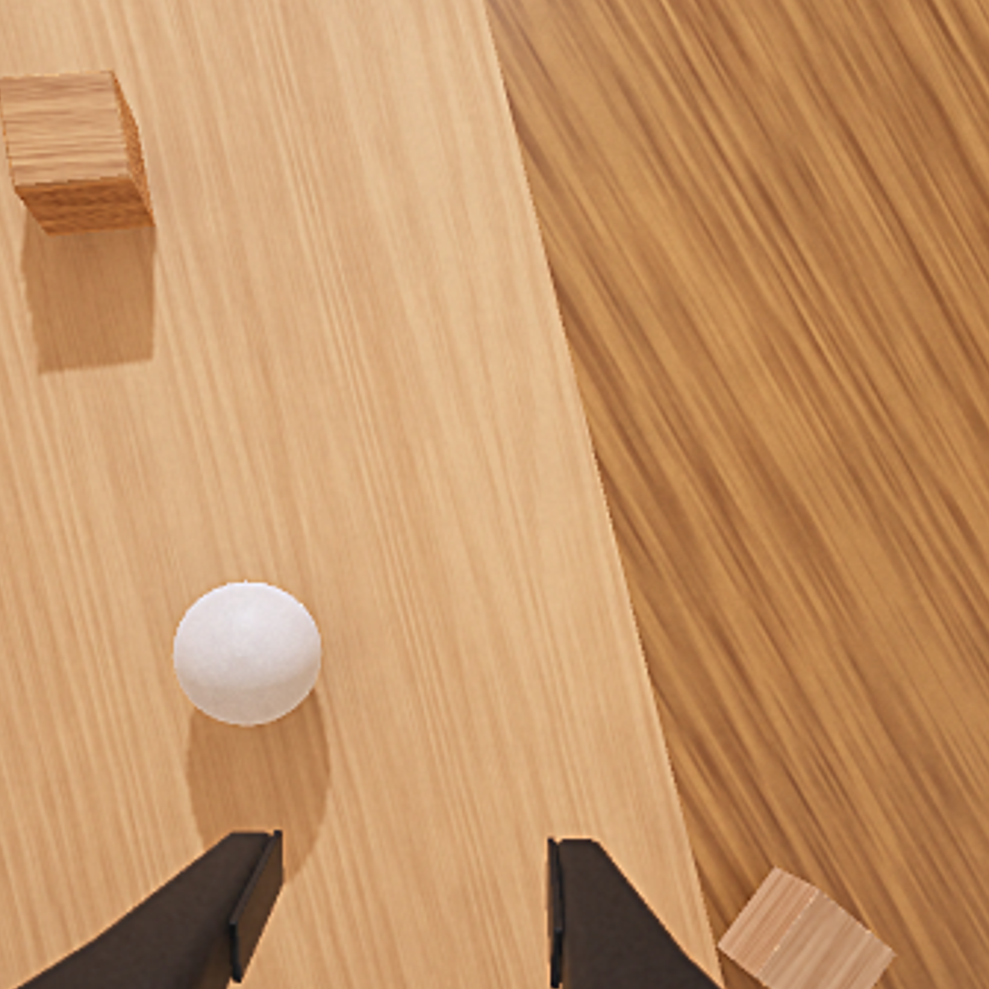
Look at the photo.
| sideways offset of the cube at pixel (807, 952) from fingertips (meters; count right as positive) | 0.100 |
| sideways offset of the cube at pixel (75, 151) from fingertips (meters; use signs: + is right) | -0.102 |
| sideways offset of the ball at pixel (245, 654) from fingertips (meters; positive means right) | -0.055 |
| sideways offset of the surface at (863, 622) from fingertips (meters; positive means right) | 0.131 |
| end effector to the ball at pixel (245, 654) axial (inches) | 4.5 |
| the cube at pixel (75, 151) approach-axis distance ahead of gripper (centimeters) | 15.9 |
